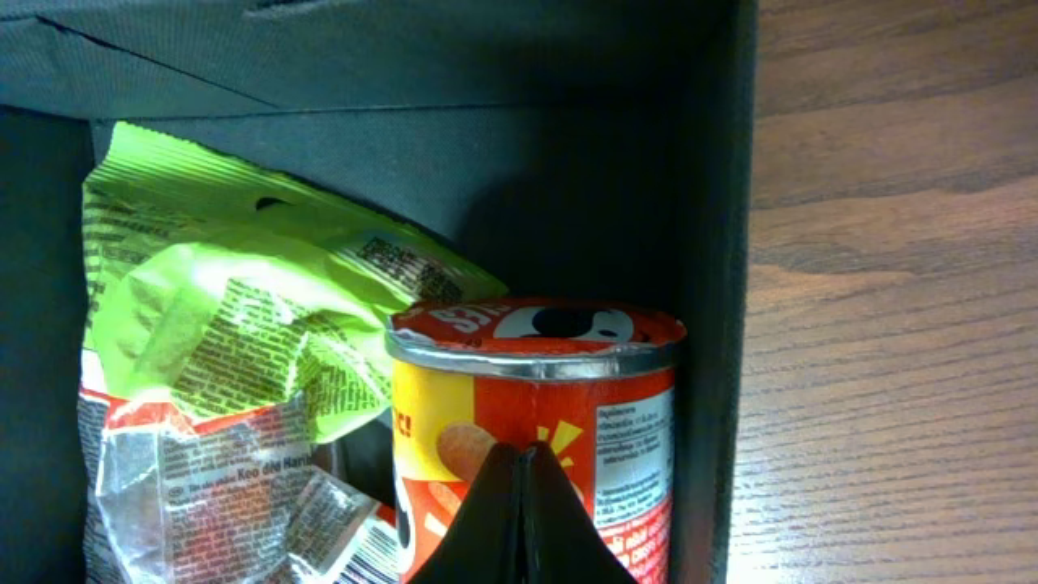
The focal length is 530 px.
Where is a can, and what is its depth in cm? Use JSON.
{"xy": [524, 370], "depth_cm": 9.4}
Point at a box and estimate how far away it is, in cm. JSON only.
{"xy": [531, 122], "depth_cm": 15.3}
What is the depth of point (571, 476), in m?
0.095
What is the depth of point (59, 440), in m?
0.166
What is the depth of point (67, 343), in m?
0.169
